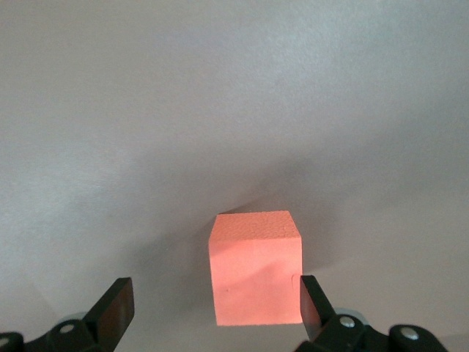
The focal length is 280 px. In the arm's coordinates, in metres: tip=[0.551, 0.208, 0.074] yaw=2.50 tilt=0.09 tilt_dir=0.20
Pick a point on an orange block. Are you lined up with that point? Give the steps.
Orange block: at (254, 247)
Spot straight below the gripper: (220, 267)
Error right in the picture: about 0.021 m
Error up in the picture: about 0.013 m
Picture right, in the arm's axes = (cos(yaw), sin(yaw)) = (cos(2.50), sin(2.50)) = (-0.801, 0.598)
Picture up, in the arm's axes = (-sin(yaw), cos(yaw)) = (-0.598, -0.801)
Move = error right * picture right + error up * picture up = 0.021 * (-0.801, 0.598) + 0.013 * (-0.598, -0.801) = (-0.025, 0.002) m
Target = tip + move = (0.551, 0.208) + (-0.025, 0.002) = (0.526, 0.210) m
Length of the move = sqrt((-0.025)^2 + 0.002^2) = 0.025 m
Lined up (within 0.02 m)? 0.025 >= 0.02, so no
